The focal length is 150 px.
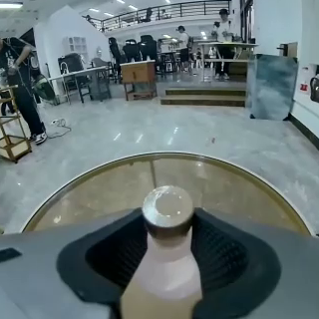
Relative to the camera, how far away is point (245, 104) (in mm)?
1934

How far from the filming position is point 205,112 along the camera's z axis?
1.959 metres

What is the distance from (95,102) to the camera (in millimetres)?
3207

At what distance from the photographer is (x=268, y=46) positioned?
172.1cm

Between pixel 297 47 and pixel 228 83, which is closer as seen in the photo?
pixel 297 47

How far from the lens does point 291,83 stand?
1228 mm

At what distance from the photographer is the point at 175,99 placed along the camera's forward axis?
2359 mm

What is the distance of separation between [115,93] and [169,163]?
11.566ft

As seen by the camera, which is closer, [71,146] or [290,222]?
[290,222]

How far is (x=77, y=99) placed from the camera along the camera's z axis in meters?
3.761

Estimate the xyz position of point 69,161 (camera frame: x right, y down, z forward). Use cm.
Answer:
(-84.1, 3.4, 132.2)

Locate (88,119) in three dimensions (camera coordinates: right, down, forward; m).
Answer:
(-1.154, -0.616, 2.255)

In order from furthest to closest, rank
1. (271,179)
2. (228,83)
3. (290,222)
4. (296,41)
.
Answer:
(228,83) > (296,41) > (271,179) > (290,222)

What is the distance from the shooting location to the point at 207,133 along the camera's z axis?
1.448 m

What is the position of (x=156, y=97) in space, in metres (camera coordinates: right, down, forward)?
(-0.065, -1.269, 2.906)

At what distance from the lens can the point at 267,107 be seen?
4.899 feet

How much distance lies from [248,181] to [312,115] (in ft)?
4.931

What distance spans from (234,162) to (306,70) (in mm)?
1436

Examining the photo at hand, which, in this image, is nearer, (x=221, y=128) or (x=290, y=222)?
(x=290, y=222)

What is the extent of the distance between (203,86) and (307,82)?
5.723 ft

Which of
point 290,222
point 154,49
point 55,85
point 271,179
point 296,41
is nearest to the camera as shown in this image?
point 290,222

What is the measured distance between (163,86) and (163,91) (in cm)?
13.0

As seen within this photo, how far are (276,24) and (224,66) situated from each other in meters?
1.546
